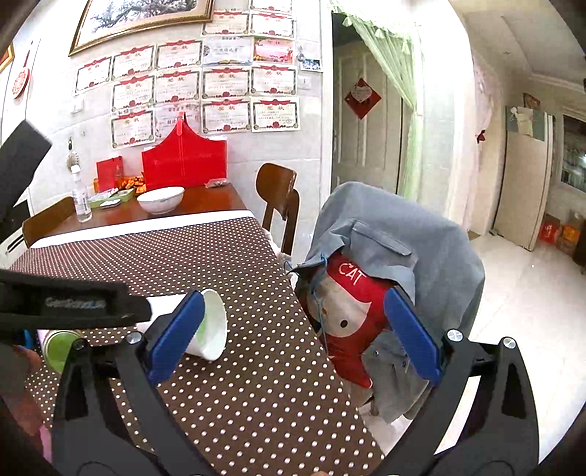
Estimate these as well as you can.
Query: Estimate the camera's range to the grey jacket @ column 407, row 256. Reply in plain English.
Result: The range from the camera to the grey jacket @ column 407, row 256 is 0.395 metres.
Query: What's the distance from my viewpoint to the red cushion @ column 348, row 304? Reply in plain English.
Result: The camera sees the red cushion @ column 348, row 304 at a depth of 0.487 metres.
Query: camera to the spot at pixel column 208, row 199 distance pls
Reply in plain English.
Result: The spot at pixel column 208, row 199 sits 0.762 metres from the camera.
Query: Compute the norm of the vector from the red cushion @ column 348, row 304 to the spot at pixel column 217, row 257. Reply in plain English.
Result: The distance from the red cushion @ column 348, row 304 to the spot at pixel column 217, row 257 is 0.306 metres.
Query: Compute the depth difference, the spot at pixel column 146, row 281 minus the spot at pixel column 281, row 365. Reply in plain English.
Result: Seen from the camera, the spot at pixel column 146, row 281 lies further off than the spot at pixel column 281, row 365 by about 0.115 metres.
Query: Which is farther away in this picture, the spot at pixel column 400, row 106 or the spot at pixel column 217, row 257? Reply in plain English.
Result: Of the spot at pixel column 400, row 106 and the spot at pixel column 217, row 257, the more remote from the camera is the spot at pixel column 400, row 106.
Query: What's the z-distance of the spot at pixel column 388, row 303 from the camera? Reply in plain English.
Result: Along the camera's viewing axis, the spot at pixel column 388, row 303 is 0.106 metres out.
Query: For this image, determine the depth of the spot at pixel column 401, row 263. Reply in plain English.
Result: The distance from the camera to the spot at pixel column 401, row 263 is 0.398 metres.
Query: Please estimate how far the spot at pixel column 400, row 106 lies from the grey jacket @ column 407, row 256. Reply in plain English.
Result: The estimated distance from the grey jacket @ column 407, row 256 to the spot at pixel column 400, row 106 is 1.787 metres.
